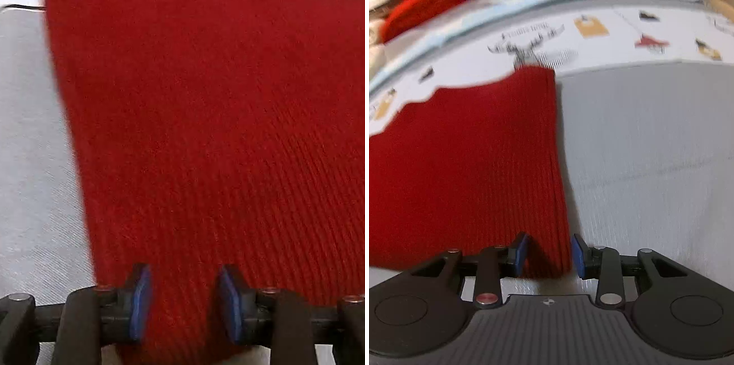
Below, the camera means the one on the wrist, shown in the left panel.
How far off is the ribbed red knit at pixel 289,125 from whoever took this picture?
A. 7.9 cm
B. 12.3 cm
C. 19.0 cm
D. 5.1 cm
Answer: C.
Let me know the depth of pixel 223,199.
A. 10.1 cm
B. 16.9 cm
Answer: B.
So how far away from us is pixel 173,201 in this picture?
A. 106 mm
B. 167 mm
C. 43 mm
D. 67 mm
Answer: B.
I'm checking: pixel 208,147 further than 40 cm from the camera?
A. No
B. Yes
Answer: A.
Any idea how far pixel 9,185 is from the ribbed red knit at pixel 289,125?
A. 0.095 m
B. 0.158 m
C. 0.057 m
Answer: B.
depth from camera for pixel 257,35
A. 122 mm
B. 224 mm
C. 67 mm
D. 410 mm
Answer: B.
